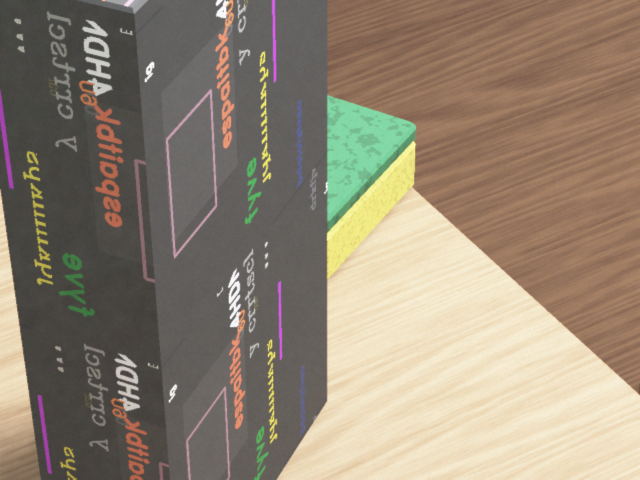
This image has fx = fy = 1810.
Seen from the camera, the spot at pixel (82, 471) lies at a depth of 437mm.
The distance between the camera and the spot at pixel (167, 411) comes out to 413mm.
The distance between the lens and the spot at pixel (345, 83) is 1844mm.
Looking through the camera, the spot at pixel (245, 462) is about 471mm away.
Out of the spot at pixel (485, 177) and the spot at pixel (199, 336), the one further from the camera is the spot at pixel (485, 177).
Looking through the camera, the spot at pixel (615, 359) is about 1513mm away.
